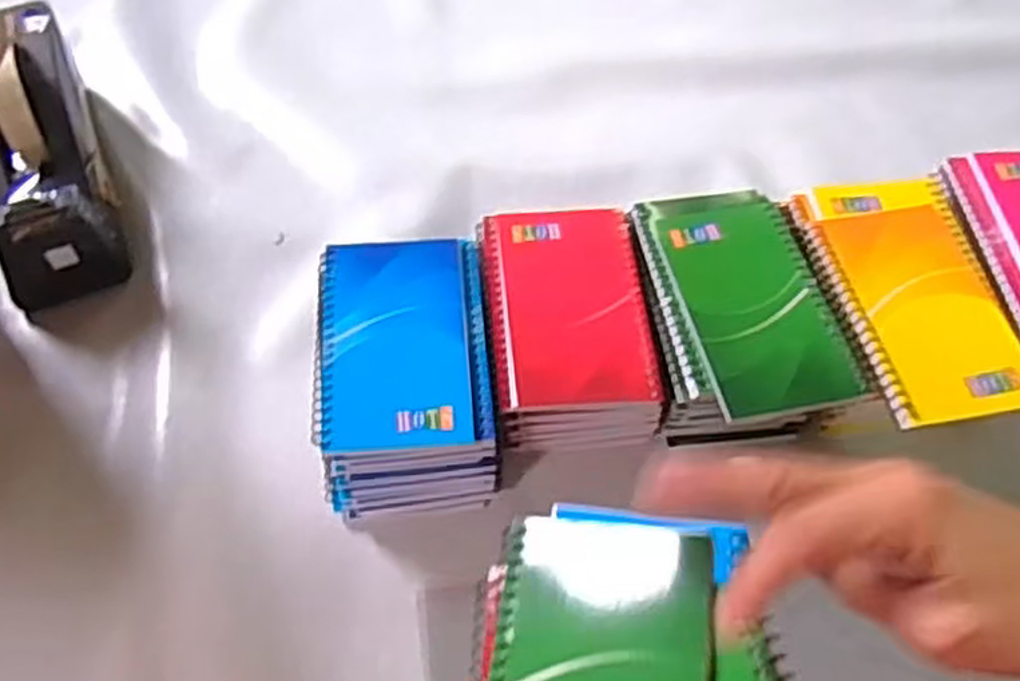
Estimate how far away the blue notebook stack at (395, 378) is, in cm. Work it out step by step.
Opposite edges: (405, 241), (405, 512)
Actual span ≈ 16.2 cm
Span in the image = 512 − 241 = 271 px
Focal length ≈ 890 px
Distance from the camera = focal length × actual span ÷ span in the image = 890 × 16.2 ÷ 271 = 53.2 cm
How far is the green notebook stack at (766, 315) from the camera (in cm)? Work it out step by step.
Opposite edges: (723, 192), (763, 436)
Actual span ≈ 15.1 cm
Span in the image = √((763 − 723)² + (436 − 192)²) = 247 px
Distance from the camera = focal length × actual span ÷ span in the image = 890 × 15.1 ÷ 247 = 54.4 cm
